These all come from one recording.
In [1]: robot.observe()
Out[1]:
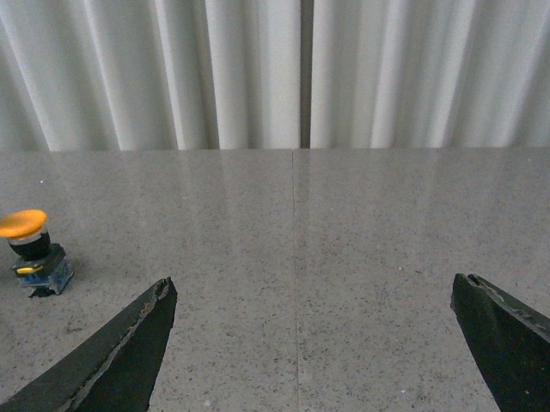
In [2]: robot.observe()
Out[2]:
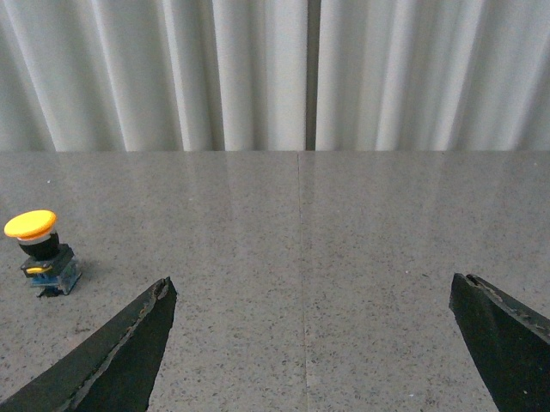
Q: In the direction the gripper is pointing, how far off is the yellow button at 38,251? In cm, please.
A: about 16 centimetres
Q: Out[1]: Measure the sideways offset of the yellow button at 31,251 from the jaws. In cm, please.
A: left 22 centimetres
